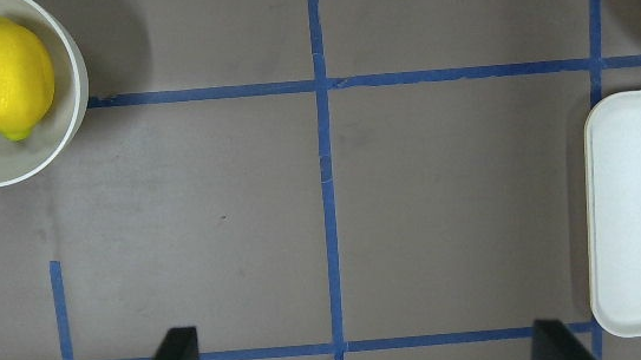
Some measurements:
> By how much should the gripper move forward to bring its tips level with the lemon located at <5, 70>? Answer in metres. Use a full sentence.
The forward offset of the lemon located at <5, 70> from the gripper's fingertips along the tool axis is 0.265 metres.
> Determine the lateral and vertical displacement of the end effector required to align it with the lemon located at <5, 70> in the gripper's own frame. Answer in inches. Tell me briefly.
Move 9.9 inches to the left and 3.2 inches up.
